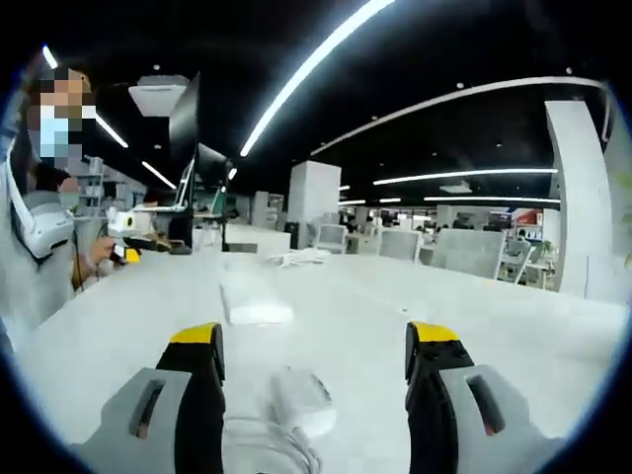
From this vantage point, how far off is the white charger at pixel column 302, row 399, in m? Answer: ~0.104 metres
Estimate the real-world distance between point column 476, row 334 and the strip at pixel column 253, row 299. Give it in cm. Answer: ~36.7 centimetres
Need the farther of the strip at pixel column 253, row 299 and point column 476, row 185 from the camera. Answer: point column 476, row 185
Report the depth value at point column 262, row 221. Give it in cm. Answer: ~630.6 centimetres
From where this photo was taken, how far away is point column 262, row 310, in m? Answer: ~0.268 metres
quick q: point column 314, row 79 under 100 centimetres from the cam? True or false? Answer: false
